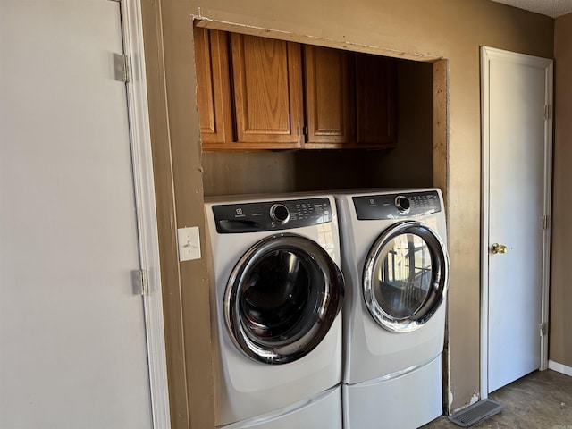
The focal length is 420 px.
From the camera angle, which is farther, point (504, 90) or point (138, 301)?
point (504, 90)

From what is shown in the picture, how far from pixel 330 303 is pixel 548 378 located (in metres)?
1.97

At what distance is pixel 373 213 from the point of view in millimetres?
2002

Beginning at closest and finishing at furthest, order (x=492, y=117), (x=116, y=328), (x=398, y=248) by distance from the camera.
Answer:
(x=116, y=328), (x=398, y=248), (x=492, y=117)

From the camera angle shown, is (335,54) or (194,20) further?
(335,54)

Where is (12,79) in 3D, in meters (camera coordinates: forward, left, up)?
(1.29, 0.83, 0.41)

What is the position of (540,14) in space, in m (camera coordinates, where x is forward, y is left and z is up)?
(2.69, -1.61, 1.27)

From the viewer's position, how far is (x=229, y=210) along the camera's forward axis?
1654 millimetres

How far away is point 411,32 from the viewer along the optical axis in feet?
7.02

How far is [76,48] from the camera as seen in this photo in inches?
54.4

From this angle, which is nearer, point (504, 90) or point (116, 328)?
point (116, 328)

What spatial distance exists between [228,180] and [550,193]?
85.0 inches

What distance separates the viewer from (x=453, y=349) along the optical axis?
2.47 metres

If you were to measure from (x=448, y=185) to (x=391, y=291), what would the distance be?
697mm

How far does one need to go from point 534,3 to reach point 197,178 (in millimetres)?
2273

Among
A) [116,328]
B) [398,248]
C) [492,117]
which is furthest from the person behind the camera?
[492,117]

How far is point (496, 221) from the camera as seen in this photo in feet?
8.54

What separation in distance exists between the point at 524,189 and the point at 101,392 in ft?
8.60

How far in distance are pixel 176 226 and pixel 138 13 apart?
0.75 meters

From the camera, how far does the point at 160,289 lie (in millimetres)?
1544

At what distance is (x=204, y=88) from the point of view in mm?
2006

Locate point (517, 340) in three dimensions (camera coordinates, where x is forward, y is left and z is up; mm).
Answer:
(2807, -1532, -830)

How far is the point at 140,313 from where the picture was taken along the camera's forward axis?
5.08ft
